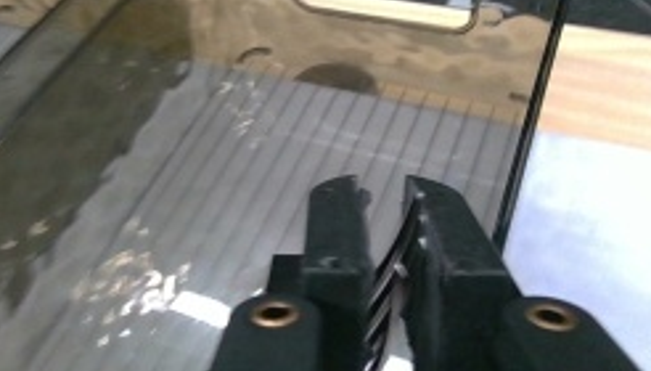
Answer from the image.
Say which is nearer to the lens: the spot at pixel column 533, row 250 or the spot at pixel column 564, row 38.
a) the spot at pixel column 533, row 250 b) the spot at pixel column 564, row 38

a

Say which is nearer to the lens: the spot at pixel column 459, row 311 or the spot at pixel column 295, row 128.
a) the spot at pixel column 459, row 311 b) the spot at pixel column 295, row 128

a

Depth reading at the spot at pixel column 326, row 46?
a) 7.1 inches b) 10.7 inches

b

How far into the scene is the spot at pixel column 538, row 155, counting from the camera?
a) 18.9 inches b) 4.6 inches c) 2.2 inches d) 9.3 inches

d

Depth of the spot at pixel column 475, row 107 from the viewer?
a) 10.1 inches b) 6.7 inches

a

